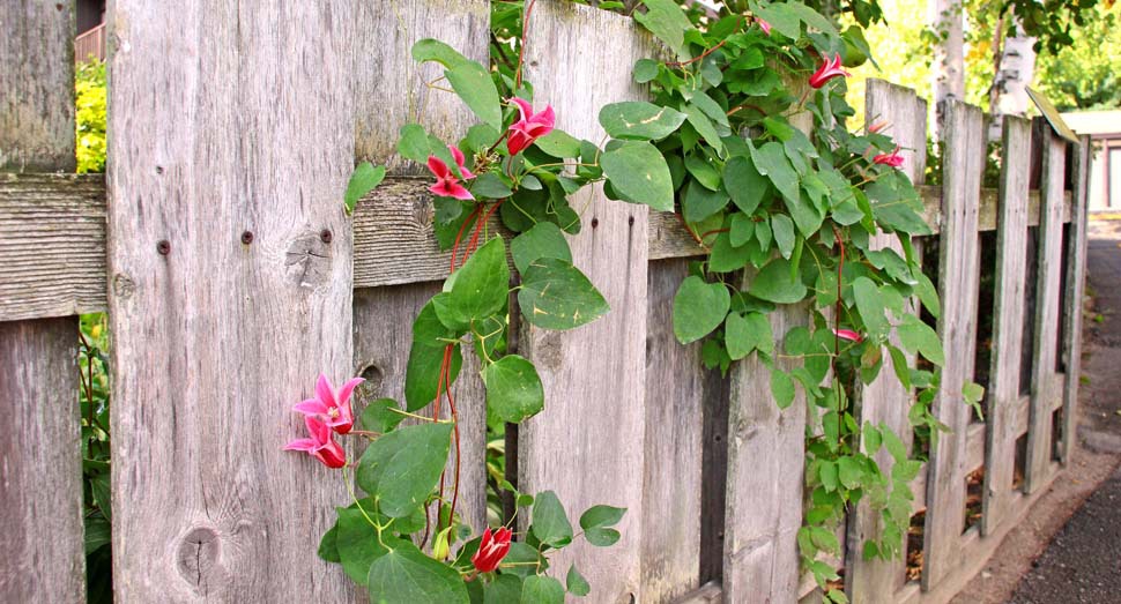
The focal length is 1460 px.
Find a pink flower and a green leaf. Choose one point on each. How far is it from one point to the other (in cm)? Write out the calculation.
Pink flower: at (331, 404), depth ≈ 96.5 cm
Green leaf: at (405, 467), depth ≈ 94.6 cm
Gap across the image ≈ 6.4 cm
Depth gap = 96.5 − 94.6 = 1.9 cm
Straight-line distance = √(gap across the image² + depth gap²) = √(6.4² + 1.9²) = 6.7 cm
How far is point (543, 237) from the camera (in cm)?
106.6
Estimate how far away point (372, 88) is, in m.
1.008
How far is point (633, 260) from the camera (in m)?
1.185
